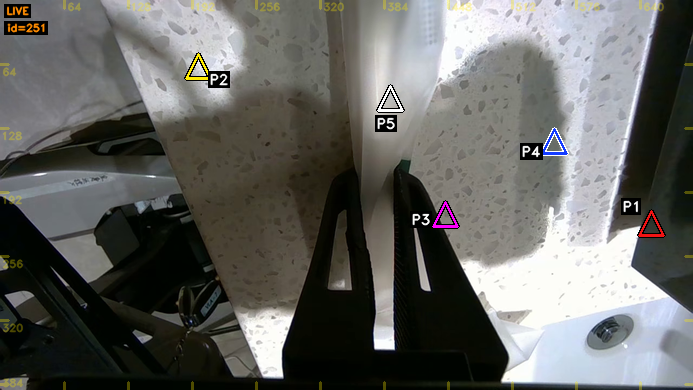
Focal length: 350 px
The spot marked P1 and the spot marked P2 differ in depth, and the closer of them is the spot marked P2.
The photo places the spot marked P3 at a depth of 0.14 m.
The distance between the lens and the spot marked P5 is 0.11 m.
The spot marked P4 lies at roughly 0.13 m from the camera.
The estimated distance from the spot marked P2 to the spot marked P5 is 0.06 m.
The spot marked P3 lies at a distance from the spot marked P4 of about 0.05 m.
